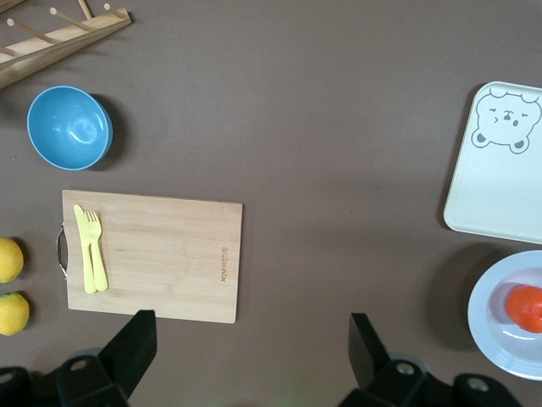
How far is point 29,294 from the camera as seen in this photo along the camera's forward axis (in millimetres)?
647

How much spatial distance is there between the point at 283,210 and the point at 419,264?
283mm

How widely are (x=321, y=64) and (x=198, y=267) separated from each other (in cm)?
42.6

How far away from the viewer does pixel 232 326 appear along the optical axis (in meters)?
0.655

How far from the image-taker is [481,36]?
21.59 inches

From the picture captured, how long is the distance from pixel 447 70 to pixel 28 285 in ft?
2.885

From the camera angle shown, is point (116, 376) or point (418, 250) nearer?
point (116, 376)

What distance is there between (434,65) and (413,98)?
0.208 ft

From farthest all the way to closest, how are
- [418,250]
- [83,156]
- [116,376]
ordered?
[418,250] → [83,156] → [116,376]

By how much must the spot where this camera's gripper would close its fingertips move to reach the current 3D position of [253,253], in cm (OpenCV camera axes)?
(-2.8, 2.5, 46.1)

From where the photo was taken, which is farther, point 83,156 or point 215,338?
point 215,338

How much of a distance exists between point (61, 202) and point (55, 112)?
6.50 inches

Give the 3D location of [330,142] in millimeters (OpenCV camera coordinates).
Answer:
(102, -116, 585)

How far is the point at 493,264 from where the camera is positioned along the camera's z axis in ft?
2.062

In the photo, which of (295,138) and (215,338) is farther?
(215,338)

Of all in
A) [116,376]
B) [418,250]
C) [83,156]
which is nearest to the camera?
[116,376]

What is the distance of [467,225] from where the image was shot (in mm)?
606

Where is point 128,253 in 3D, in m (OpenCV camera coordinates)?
(-0.274, 0.088, 0.616)

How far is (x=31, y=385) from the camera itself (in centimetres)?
10.2

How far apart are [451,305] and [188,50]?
685 mm

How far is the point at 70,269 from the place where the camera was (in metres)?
0.623

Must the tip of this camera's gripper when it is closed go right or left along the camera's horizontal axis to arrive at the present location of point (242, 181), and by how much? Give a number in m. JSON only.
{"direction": "left", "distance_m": 0.046}

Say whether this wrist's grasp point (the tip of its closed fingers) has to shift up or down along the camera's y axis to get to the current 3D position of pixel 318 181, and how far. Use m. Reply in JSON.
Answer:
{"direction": "up", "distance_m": 0.108}

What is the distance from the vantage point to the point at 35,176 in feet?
1.976

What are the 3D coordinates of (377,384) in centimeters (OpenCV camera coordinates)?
(3.1, 5.3, 9.8)

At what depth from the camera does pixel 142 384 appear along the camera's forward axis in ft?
2.242

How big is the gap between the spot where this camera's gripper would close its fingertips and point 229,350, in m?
0.557
